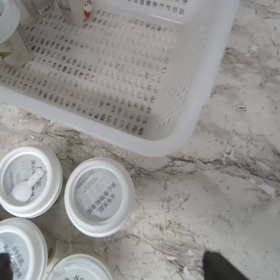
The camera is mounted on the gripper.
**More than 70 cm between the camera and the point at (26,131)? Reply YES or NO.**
NO

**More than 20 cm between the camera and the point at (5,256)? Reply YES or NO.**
NO

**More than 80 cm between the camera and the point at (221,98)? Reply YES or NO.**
NO

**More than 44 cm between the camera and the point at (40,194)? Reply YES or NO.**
NO

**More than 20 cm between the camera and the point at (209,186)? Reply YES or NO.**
YES

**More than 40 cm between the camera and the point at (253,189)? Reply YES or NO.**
NO

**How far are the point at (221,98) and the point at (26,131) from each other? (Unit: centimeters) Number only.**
28.1

